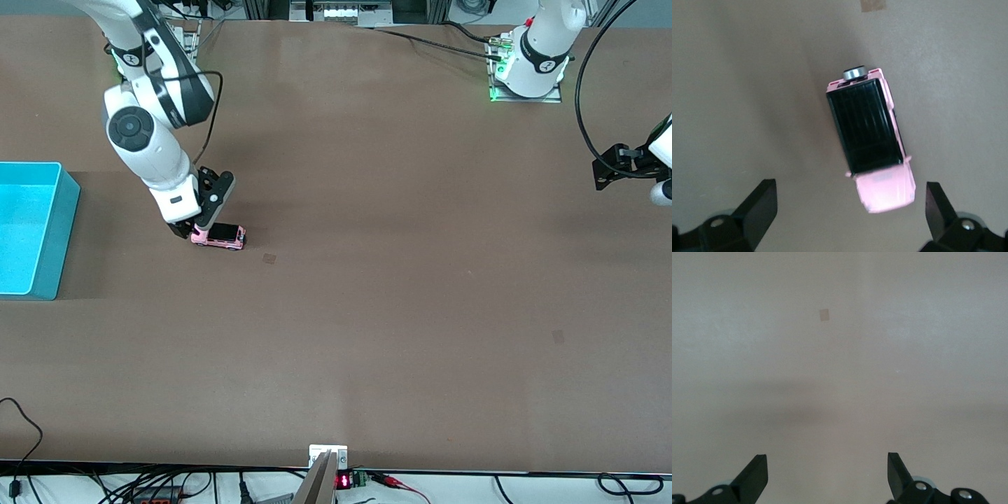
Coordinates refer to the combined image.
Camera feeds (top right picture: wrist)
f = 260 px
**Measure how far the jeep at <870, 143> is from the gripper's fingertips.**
36 mm

